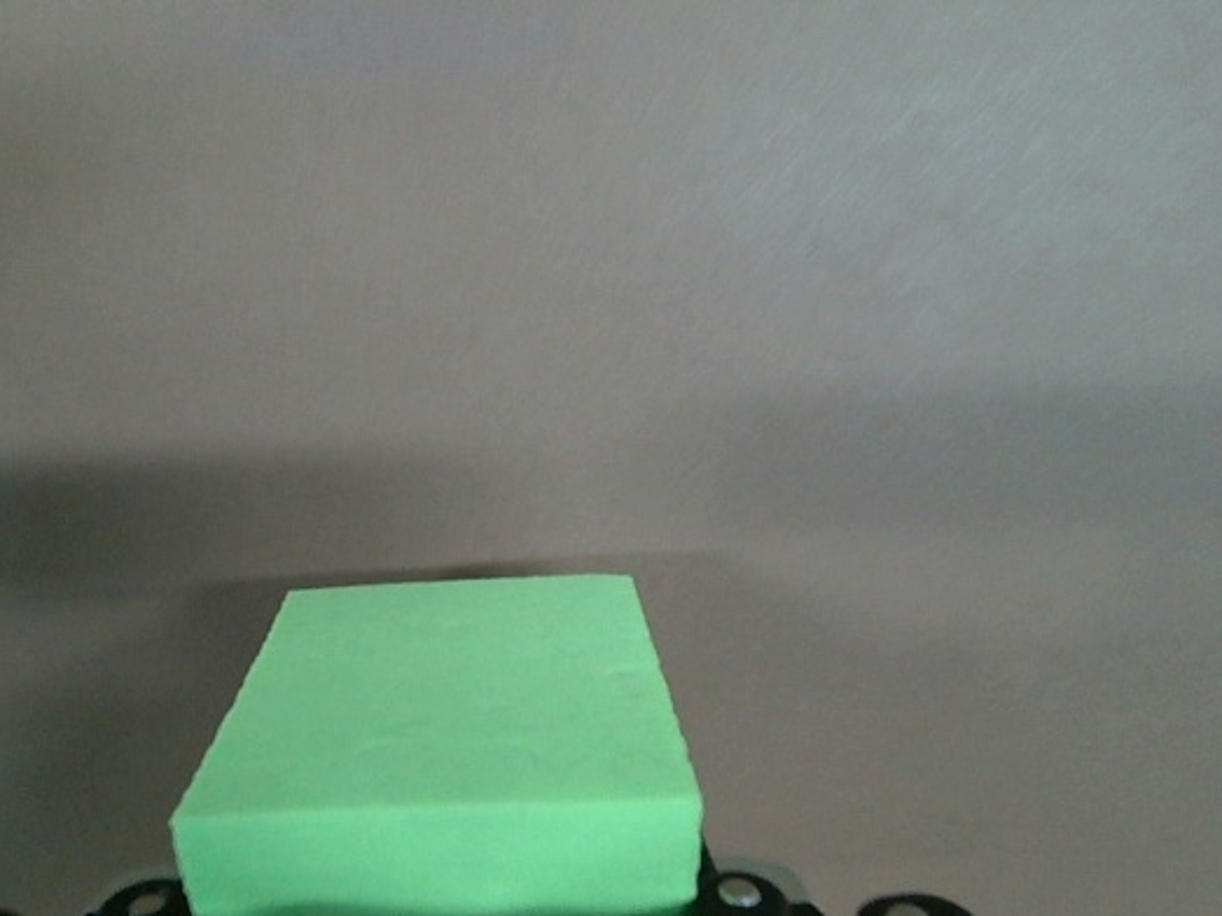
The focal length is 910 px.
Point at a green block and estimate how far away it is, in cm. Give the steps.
Pixel: (456, 748)
Opposite edges: (199, 769), (684, 741)
Size in the image = √((684 - 199)² + (769 - 741)²) = 486 px
Actual size ≈ 6.0 cm
Depth = focal length × actual size / size in the image = 910 × 6.0 / 486 = 11.2 cm
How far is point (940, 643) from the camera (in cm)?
20.6
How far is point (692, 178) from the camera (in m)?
0.190
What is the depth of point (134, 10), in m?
0.185
